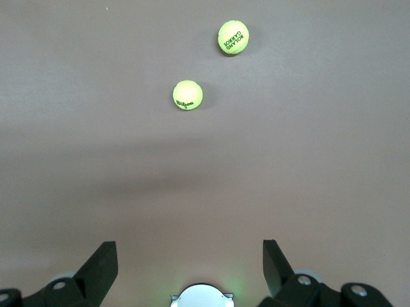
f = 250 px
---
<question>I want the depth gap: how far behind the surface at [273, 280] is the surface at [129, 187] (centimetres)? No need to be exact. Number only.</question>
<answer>54</answer>
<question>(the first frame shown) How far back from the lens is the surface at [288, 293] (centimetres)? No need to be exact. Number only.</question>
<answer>10</answer>
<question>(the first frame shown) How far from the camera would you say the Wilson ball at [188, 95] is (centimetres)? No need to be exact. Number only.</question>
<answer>55</answer>
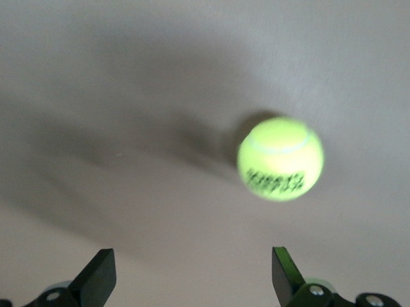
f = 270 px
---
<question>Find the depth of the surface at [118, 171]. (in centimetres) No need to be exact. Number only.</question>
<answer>26</answer>
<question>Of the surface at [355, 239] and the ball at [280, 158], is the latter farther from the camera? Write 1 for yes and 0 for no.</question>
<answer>0</answer>
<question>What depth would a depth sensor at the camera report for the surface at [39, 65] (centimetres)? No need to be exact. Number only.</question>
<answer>24</answer>
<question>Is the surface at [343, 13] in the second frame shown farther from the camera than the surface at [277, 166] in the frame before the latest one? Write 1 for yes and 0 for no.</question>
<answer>0</answer>
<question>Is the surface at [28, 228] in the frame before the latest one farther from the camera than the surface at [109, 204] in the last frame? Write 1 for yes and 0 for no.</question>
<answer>1</answer>
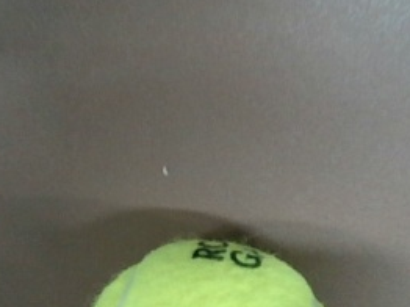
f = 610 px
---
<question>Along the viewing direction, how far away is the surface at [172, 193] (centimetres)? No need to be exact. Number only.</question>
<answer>17</answer>
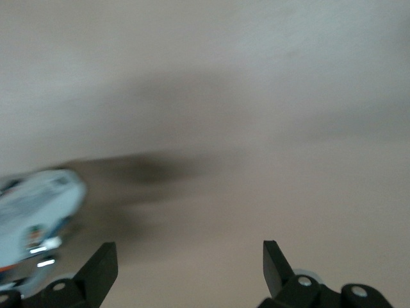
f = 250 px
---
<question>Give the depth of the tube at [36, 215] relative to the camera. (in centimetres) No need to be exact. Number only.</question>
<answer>27</answer>
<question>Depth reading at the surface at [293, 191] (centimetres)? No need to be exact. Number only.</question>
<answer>36</answer>
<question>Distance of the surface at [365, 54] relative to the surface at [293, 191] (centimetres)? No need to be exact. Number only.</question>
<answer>19</answer>
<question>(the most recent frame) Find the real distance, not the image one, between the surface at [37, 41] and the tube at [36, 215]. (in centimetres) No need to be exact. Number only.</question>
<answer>21</answer>
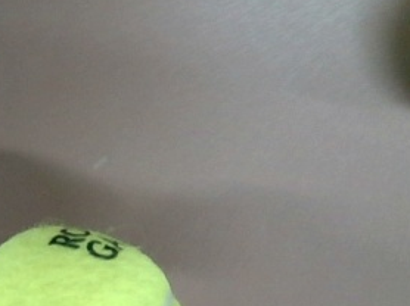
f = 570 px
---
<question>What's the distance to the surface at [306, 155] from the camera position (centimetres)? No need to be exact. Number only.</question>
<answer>23</answer>
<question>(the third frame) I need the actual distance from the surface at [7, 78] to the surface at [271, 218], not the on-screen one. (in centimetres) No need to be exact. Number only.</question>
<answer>8</answer>
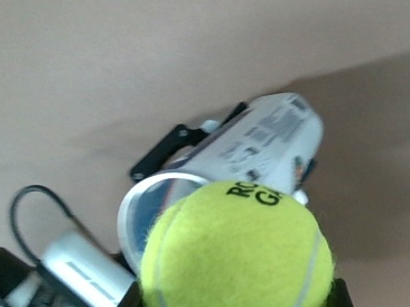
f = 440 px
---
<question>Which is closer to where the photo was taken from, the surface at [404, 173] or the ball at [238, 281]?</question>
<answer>ball at [238, 281]</answer>
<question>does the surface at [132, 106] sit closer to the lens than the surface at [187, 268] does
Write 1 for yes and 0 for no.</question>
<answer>0</answer>
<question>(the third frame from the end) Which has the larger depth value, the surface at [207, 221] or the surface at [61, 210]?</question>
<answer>surface at [207, 221]</answer>
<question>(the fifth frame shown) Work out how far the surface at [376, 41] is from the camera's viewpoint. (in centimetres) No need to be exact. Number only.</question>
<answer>22</answer>
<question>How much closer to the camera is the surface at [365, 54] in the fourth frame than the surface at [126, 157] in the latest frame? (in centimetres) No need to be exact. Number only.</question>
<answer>21</answer>
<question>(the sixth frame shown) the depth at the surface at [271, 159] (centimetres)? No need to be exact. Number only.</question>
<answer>26</answer>
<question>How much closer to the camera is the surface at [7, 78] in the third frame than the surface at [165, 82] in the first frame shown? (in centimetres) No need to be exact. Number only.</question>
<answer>44</answer>
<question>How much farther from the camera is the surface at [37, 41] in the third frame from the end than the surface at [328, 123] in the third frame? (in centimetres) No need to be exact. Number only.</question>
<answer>14</answer>
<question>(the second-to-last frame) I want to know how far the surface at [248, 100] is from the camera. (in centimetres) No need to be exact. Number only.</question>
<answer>22</answer>
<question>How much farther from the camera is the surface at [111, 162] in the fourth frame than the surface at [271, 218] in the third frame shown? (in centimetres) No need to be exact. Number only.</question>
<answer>19</answer>
